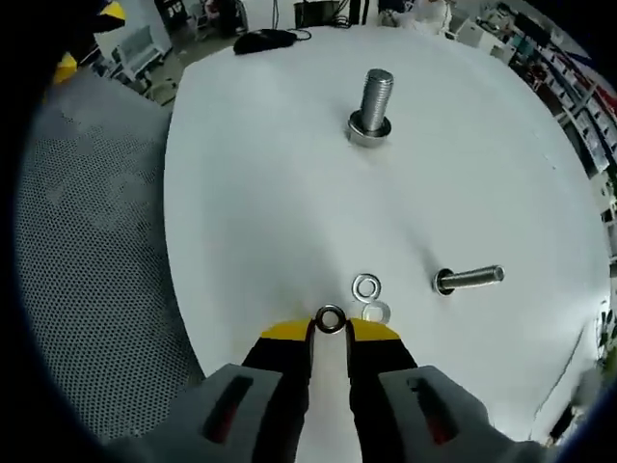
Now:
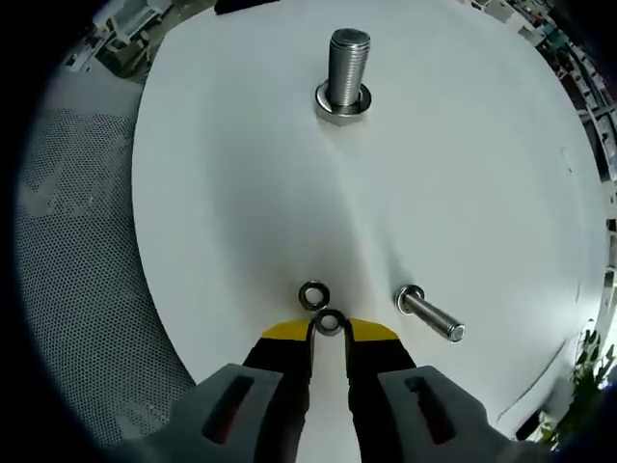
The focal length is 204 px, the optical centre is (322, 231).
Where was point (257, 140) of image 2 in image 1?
[300, 156]
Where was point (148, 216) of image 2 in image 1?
[182, 221]
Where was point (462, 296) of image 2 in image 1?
hidden
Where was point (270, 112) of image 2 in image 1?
[308, 135]
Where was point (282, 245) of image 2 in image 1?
[329, 243]
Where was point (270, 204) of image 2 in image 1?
[316, 208]
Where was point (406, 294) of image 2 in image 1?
[441, 278]
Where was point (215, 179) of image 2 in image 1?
[261, 187]
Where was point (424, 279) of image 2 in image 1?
[452, 267]
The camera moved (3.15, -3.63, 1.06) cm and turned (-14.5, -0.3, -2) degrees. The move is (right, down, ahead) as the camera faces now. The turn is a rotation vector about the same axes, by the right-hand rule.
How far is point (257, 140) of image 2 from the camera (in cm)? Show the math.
Match in image 1: (300, 156)
Lens distortion: too large to triangulate
Depth ≈ 13.0 cm
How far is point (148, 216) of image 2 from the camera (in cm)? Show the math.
Match in image 1: (182, 221)
Lens distortion: too large to triangulate
Depth ≈ 12.9 cm
